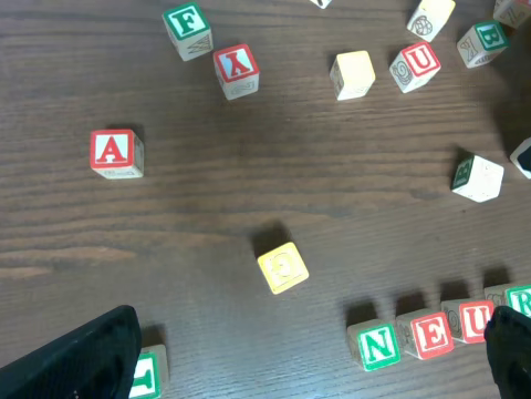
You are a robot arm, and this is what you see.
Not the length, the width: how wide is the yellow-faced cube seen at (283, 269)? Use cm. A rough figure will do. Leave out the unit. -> 3
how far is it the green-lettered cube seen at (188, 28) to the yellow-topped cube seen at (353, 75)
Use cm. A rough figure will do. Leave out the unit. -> 14
